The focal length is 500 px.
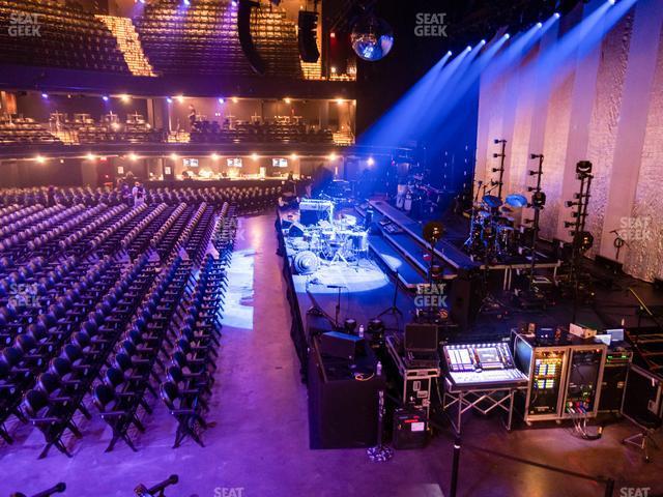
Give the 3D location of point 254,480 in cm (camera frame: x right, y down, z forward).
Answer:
(-71, 213, 460)

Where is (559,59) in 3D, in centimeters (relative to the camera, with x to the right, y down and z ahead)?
(548, -454, 1206)

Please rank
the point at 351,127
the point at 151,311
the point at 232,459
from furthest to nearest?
the point at 351,127 → the point at 151,311 → the point at 232,459

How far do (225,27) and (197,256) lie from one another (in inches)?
663

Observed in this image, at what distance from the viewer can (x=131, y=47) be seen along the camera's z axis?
2350 cm

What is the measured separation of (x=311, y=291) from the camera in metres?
8.92

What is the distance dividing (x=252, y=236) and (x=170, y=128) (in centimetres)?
1156

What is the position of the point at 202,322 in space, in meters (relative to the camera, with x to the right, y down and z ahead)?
(-2.05, 1.18, 7.98)

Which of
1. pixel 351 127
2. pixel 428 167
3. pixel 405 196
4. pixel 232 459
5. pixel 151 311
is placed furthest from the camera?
pixel 351 127

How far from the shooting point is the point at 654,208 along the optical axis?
30.4 feet

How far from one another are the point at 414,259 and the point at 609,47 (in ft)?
20.0

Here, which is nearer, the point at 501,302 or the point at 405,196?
the point at 501,302

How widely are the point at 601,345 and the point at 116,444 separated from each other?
5.28 meters

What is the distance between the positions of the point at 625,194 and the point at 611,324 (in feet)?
12.8

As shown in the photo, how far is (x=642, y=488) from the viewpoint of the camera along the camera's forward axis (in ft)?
15.0

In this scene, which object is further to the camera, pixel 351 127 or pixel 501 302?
pixel 351 127

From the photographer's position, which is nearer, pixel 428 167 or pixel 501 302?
pixel 501 302

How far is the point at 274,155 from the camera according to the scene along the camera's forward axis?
24078mm

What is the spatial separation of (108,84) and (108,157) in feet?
15.2

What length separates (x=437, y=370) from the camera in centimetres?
530

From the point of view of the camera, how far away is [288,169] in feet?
82.4

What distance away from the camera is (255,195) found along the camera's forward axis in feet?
67.7

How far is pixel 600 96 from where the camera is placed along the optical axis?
422 inches
